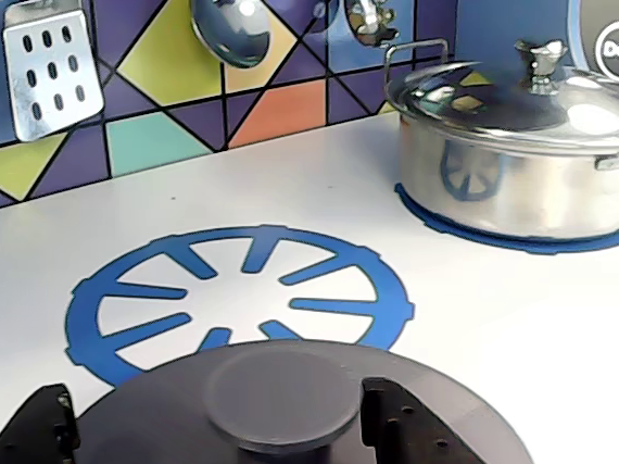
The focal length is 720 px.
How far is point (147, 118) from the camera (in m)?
0.297
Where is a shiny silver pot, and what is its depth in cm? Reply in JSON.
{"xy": [512, 151], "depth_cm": 21.5}
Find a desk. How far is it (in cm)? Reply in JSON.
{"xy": [532, 359], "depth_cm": 17.3}
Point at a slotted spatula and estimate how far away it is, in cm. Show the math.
Position in the image: (46, 66)
Edge pixels: (7, 75), (93, 60)
Apparent span = √((93 − 7)² + (75 − 60)²) = 87 px
True span ≈ 3.1 cm
Distance = focal length × true span / apparent span = 720 × 3.1 / 87 = 25.7 cm
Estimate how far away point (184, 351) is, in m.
0.181
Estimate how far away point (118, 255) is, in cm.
23.5
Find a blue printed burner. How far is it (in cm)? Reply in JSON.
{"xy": [238, 300], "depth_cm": 20.4}
